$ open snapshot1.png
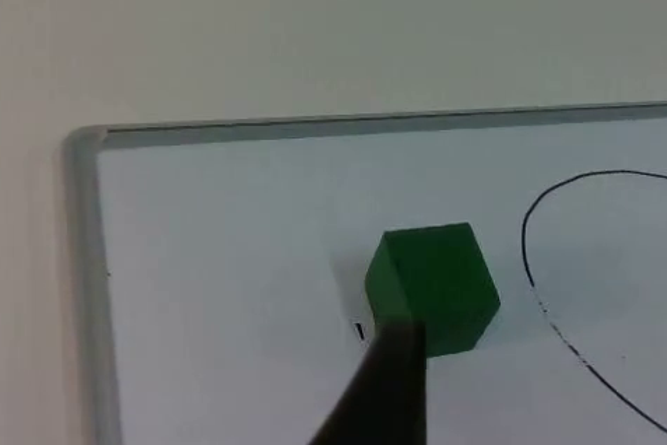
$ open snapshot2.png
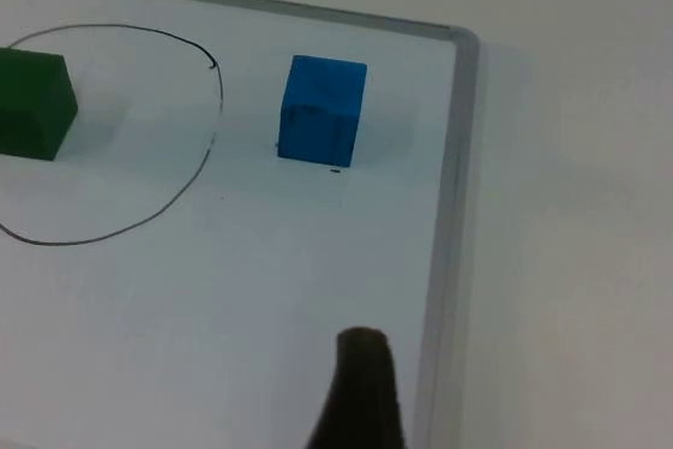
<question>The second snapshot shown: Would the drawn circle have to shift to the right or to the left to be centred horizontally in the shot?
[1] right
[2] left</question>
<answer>1</answer>
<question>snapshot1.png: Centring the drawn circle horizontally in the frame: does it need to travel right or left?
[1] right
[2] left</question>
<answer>2</answer>
